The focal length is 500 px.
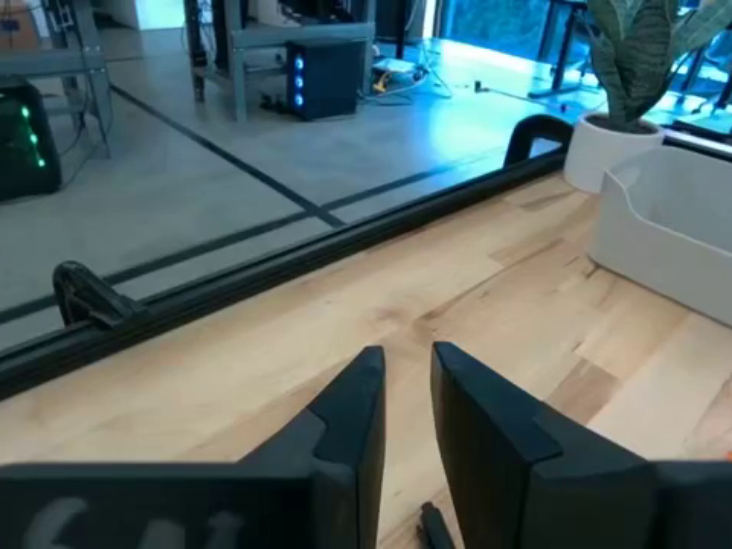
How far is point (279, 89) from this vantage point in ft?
11.722

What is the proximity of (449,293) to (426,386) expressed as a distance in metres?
0.106

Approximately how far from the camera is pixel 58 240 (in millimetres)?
1941

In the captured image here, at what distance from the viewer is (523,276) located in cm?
42.1

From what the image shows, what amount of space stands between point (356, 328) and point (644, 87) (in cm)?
41.8

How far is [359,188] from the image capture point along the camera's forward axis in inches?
100.08

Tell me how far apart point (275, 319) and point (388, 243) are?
146 mm

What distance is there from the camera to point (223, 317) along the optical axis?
1.142 ft

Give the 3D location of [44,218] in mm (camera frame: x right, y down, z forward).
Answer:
(-1365, -236, 2070)

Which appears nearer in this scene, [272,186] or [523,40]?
[272,186]

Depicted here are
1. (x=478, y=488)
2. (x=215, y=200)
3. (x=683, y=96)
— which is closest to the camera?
(x=478, y=488)

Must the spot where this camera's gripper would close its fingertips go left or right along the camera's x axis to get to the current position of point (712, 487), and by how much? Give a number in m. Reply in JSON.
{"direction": "right", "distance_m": 0.016}

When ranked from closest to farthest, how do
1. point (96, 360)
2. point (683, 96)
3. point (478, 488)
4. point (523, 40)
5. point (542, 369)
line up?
1. point (478, 488)
2. point (96, 360)
3. point (542, 369)
4. point (683, 96)
5. point (523, 40)

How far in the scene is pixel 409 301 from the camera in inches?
14.97

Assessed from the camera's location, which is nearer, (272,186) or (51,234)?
(51,234)

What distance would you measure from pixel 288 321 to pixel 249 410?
84 mm

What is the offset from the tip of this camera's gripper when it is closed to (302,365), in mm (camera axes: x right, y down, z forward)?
(-49, 38, 205)

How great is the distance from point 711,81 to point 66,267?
4805mm

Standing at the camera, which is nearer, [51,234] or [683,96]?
[51,234]

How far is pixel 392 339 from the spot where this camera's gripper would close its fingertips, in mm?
235

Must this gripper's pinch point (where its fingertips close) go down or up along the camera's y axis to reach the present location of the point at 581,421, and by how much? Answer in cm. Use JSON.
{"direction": "down", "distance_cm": 6.7}

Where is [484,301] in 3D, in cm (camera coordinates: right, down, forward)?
(9.2, 2.1, 38.7)

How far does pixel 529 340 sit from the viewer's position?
35.1 centimetres

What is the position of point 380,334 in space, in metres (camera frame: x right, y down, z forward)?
(0.010, 0.042, 0.346)

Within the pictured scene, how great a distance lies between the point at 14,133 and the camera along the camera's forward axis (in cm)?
213.0

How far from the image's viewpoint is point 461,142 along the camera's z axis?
323.0cm

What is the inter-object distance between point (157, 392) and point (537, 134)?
23.37 inches
